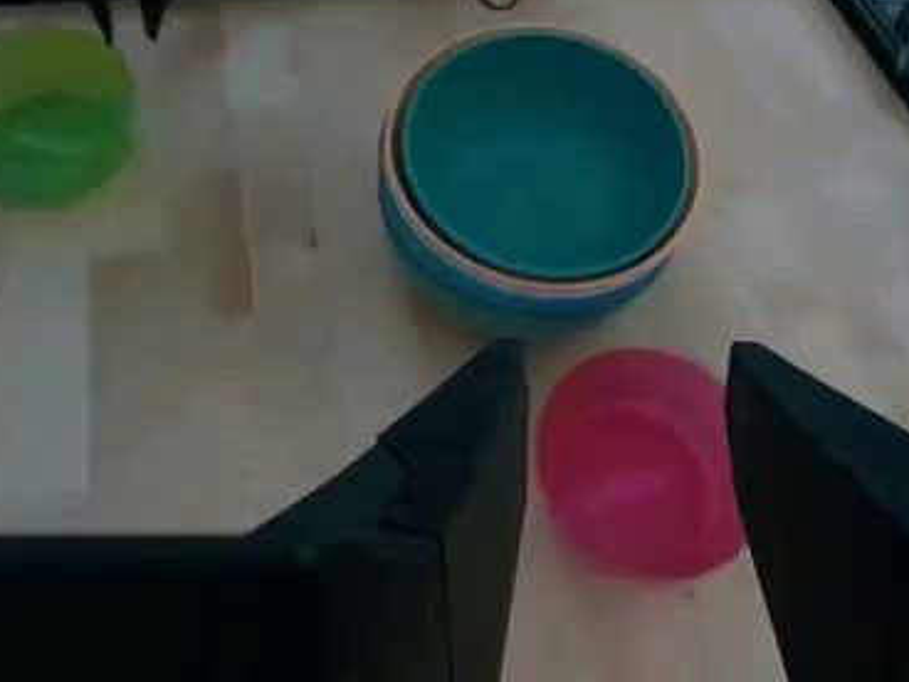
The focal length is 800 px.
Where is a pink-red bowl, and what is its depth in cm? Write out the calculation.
Location: (640, 455)
Edge pixels: (620, 349), (652, 579)
Size in pixels = √((652 - 620)² + (579 - 349)²) = 232 px
Physical size ≈ 11.9 cm
Depth = focal length · physical size / size in pixels = 800 · 11.9 / 232 = 41.0 cm
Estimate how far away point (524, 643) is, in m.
0.377
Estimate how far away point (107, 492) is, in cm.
38.6
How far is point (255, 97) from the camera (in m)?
0.548
